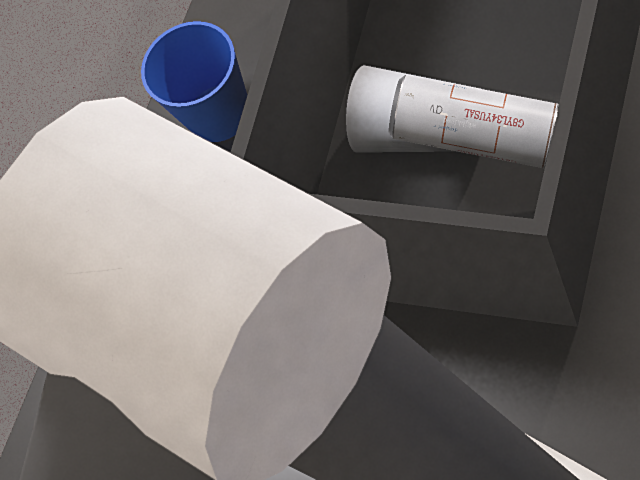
the point at (x=626, y=288) z distance from camera: 1.39 m.
estimated 3D distance, the point at (x=172, y=109) to the point at (x=458, y=334): 0.32 m.
front-most of the point at (x=342, y=473), the cup near (x=194, y=75): The point at (x=342, y=473).
the can near (x=472, y=120) depth estimate: 1.37 m.
